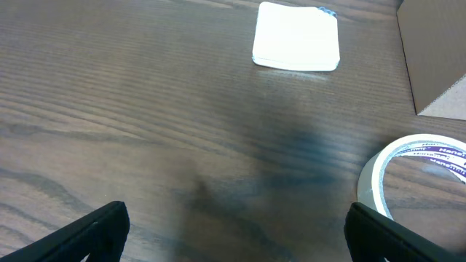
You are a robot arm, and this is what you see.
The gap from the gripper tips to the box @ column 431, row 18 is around 22.9 cm.
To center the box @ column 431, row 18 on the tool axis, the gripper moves 16.2 cm to the right and 7.1 cm up.
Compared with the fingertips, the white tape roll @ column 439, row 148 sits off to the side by 14.4 cm to the right.
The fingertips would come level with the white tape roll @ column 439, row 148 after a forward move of 7.2 cm.
